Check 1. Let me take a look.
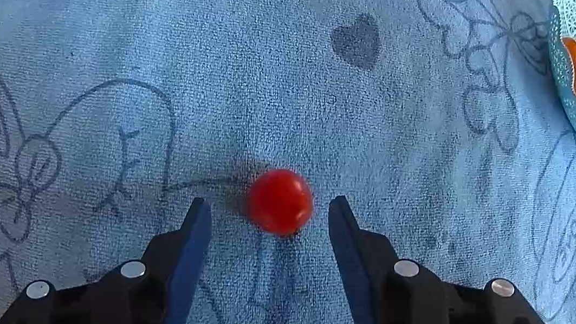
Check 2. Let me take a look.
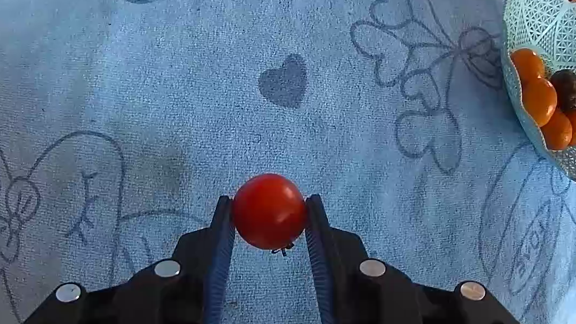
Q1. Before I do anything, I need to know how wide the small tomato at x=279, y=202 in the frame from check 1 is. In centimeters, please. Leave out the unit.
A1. 2.8

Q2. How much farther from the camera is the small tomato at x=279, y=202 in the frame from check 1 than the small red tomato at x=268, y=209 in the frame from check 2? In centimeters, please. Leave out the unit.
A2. 2.7

